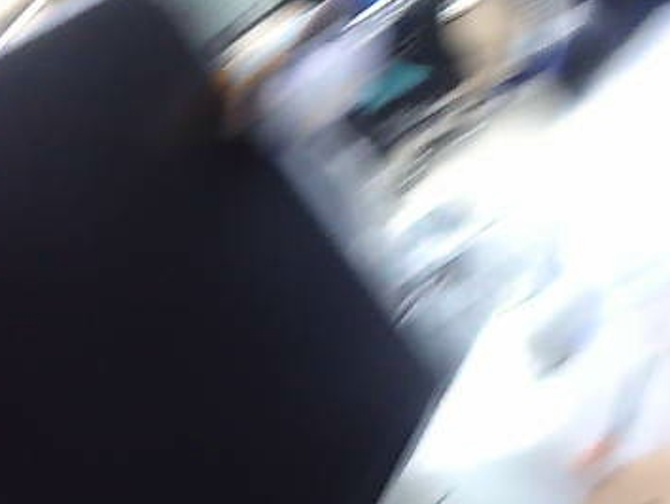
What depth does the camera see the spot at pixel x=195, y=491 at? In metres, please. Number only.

0.418

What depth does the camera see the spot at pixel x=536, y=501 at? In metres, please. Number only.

0.587

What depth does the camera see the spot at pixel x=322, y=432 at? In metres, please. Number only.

0.481

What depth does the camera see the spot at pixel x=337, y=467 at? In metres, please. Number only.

0.480

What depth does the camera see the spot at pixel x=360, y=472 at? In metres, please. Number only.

0.491

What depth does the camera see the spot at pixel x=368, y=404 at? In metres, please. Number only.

0.509

